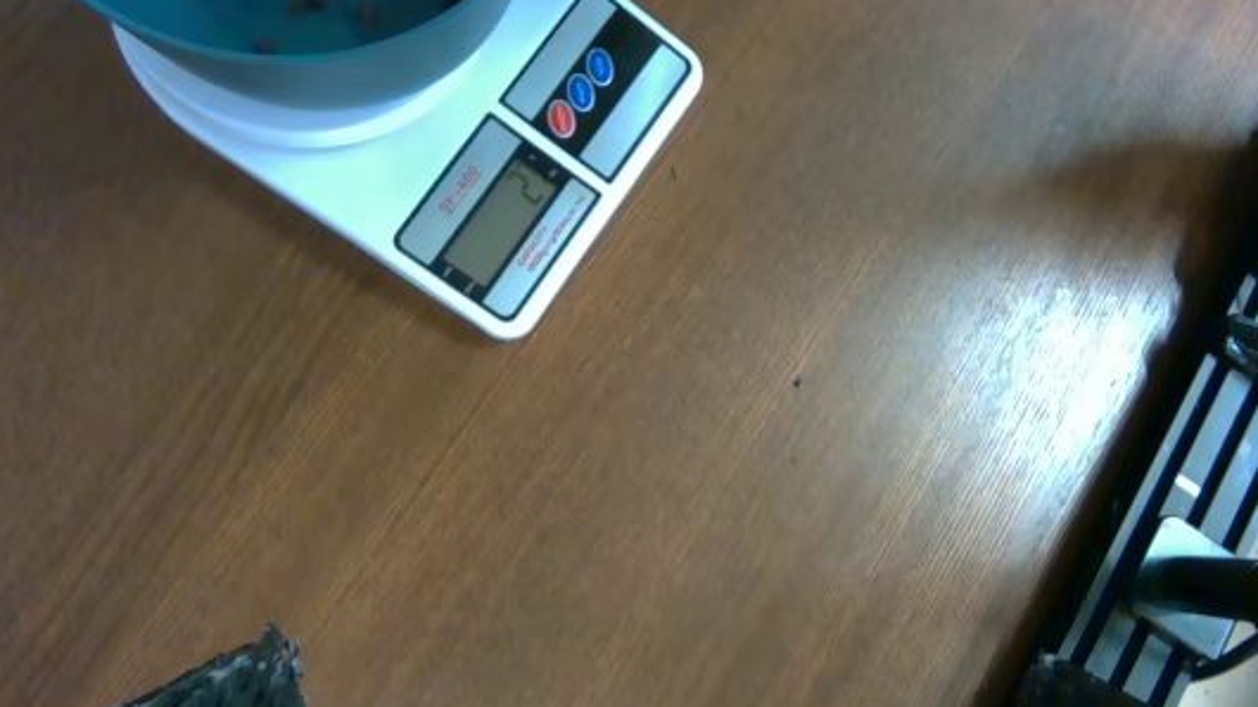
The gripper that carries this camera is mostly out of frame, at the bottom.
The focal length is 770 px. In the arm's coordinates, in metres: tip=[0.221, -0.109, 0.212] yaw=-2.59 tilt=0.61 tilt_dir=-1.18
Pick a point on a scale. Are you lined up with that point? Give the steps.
Scale: pixel (471, 174)
Where the gripper would land if lowered straight down: (603, 579)
Error right in the image ≈ -0.059 m
Error up in the image ≈ 0.161 m
Image right, in the arm's axes = (cos(yaw), sin(yaw)) = (cos(-2.59), sin(-2.59)) = (-0.852, -0.524)
Image up, in the arm's axes = (-sin(yaw), cos(yaw)) = (0.524, -0.852)
Move = error right × image right + error up × image up = -0.059 × (-0.852, -0.524) + 0.161 × (0.524, -0.852) = (0.135, -0.106) m
Goal = tip + move = (0.221, -0.109) + (0.135, -0.106) = (0.356, -0.215) m
Length of the move = √(0.135² + (-0.106)²) = 0.172 m
Lined up (within 0.02 m)? 0.172 ≥ 0.02, so no
